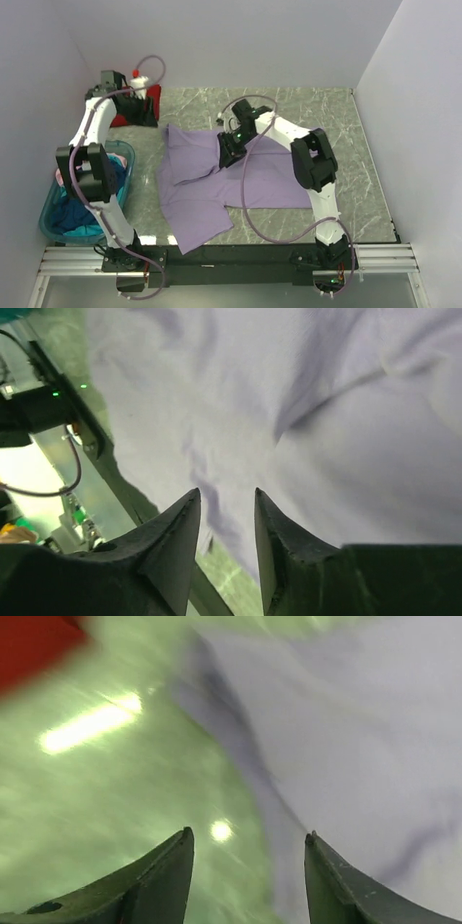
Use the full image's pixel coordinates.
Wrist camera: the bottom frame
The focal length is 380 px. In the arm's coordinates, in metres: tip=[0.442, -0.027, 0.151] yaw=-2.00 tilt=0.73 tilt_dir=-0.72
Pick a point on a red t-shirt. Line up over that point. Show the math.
Red t-shirt: at (2, 618)
Where the gripper would land: (211, 785)
Error right in the picture ≈ -0.115 m
Error up in the picture ≈ 0.100 m
Picture right, in the arm's axes = (cos(yaw), sin(yaw)) = (cos(-2.00), sin(-2.00)) = (-0.416, -0.909)
Picture up, in the arm's axes = (-sin(yaw), cos(yaw)) = (0.909, -0.416)
Move = error right × picture right + error up × picture up = -0.115 × (-0.416, -0.909) + 0.100 × (0.909, -0.416) = (0.139, 0.063) m
New position = tip + move = (0.442, -0.027) + (0.139, 0.063) = (0.581, 0.036) m
Distance to move = √(0.139² + 0.063²) = 0.153 m
Lined up to begin with (within 0.02 m)? 0.153 ≥ 0.02, so no
